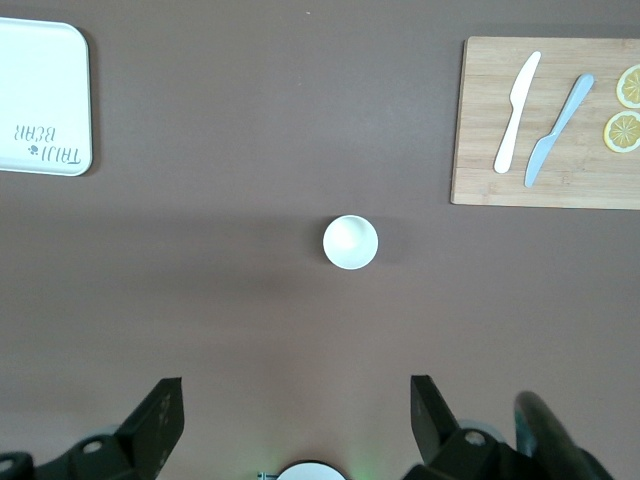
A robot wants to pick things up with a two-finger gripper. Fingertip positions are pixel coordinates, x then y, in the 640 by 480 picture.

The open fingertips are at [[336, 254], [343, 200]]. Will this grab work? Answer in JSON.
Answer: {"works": false, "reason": "finger_hits_object"}

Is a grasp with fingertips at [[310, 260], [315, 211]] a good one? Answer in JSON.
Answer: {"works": false, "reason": "misses"}

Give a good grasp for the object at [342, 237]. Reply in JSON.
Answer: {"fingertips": [[320, 245], [379, 232]]}

